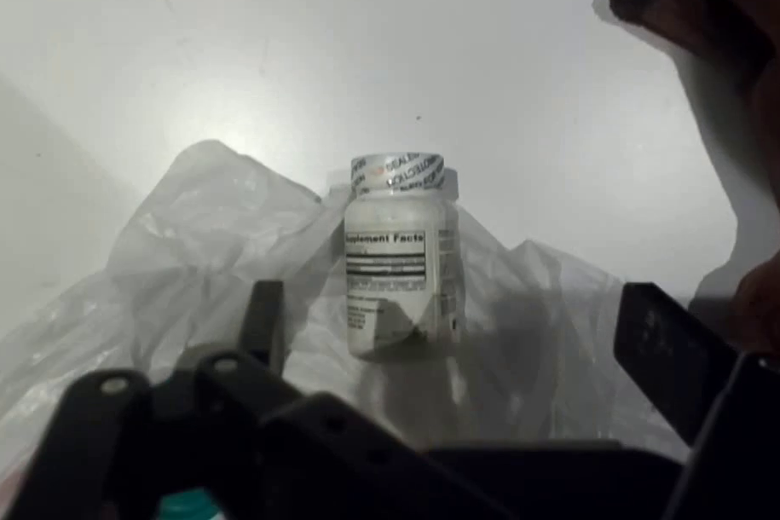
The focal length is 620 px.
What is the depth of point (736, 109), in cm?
28.1
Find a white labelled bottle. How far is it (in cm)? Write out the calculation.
Pixel: (397, 264)
Edge pixels: (398, 153), (406, 340)
Size in the image = √((406 - 398)² + (340 - 153)²) = 187 px
Actual size ≈ 7.5 cm
Depth = focal length × actual size / size in the image = 620 × 7.5 / 187 = 24.9 cm
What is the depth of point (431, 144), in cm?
29.3
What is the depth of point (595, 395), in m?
0.27
